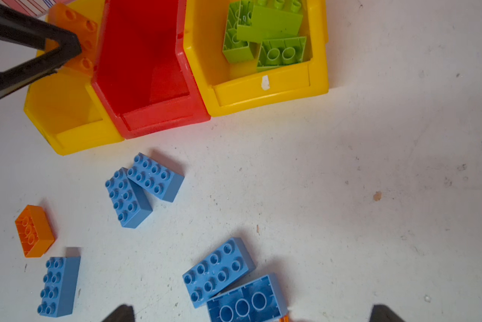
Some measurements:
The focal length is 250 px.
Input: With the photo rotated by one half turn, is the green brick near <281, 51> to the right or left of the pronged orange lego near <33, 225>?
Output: left
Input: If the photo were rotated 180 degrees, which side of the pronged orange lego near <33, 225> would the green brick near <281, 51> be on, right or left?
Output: left
